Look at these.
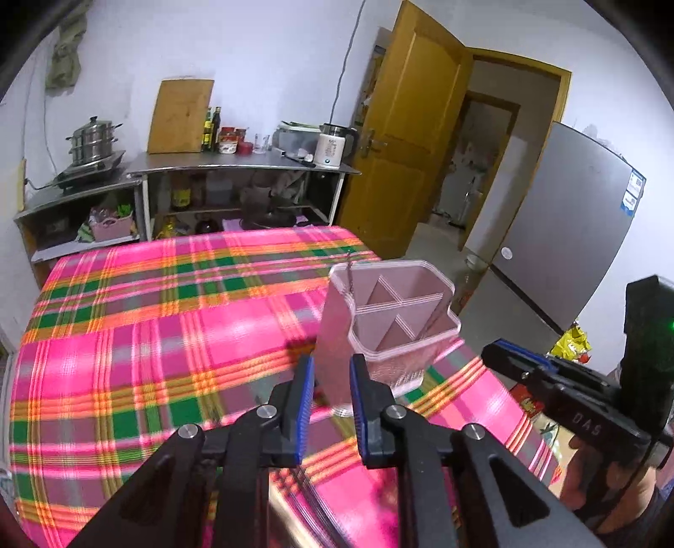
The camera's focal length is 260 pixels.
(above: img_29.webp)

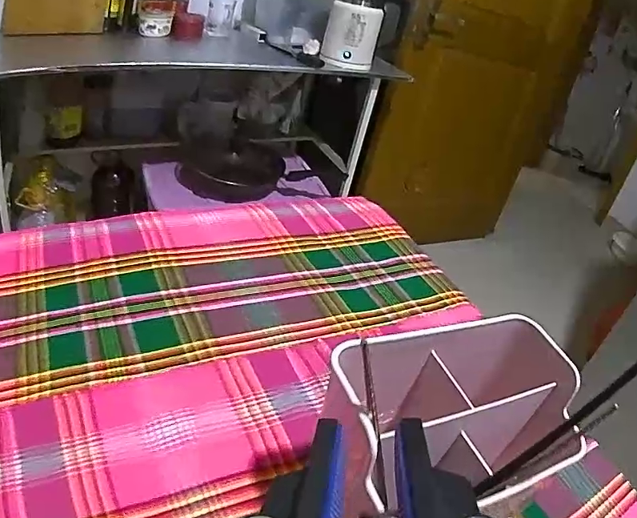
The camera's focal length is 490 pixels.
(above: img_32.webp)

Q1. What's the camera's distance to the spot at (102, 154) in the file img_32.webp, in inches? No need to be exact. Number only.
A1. 57

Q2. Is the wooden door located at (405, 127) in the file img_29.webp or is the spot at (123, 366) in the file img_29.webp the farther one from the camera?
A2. wooden door located at (405, 127) in the file img_29.webp

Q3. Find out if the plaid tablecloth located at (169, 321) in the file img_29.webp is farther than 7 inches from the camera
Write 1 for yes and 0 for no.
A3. 1

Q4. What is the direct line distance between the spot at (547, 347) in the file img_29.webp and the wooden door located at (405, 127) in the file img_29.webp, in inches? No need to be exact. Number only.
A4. 59

